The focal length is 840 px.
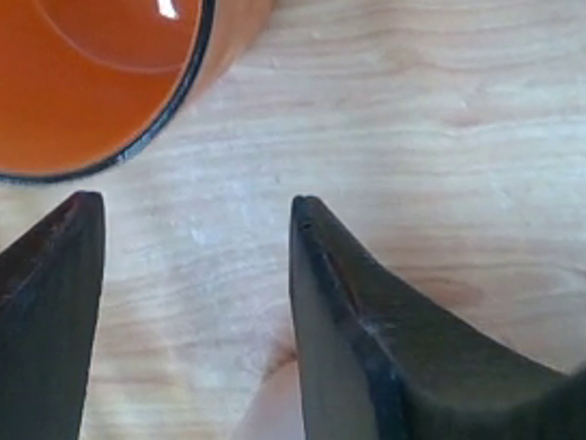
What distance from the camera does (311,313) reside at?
4.35 inches

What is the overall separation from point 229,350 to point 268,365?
14 mm

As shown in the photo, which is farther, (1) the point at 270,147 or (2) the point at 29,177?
(1) the point at 270,147

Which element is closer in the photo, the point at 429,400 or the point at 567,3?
the point at 429,400

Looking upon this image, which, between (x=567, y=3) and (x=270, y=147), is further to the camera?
(x=270, y=147)

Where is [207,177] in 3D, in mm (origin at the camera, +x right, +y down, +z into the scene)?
(-27, -13, 264)

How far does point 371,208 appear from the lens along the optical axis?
25.8 cm

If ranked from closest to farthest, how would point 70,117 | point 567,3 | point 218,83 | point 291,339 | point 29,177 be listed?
point 29,177 < point 70,117 < point 567,3 < point 218,83 < point 291,339

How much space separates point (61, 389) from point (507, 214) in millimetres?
168

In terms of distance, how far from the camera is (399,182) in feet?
0.832

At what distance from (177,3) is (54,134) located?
0.230 ft

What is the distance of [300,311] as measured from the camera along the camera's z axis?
0.422ft

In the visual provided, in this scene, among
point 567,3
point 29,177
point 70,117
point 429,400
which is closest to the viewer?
point 429,400

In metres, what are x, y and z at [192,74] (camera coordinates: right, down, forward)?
(-0.020, -0.029, 0.163)

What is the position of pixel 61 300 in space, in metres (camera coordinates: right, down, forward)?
(-0.031, 0.011, 0.112)

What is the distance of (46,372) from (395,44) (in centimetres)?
16.2

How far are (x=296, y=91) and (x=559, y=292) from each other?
0.097 metres

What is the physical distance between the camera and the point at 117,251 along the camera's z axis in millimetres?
279

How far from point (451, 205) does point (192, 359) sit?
102mm

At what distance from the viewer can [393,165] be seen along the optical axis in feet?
0.826

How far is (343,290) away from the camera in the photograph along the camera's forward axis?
4.01 inches

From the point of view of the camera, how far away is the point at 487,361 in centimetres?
8.1

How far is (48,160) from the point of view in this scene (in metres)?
0.179
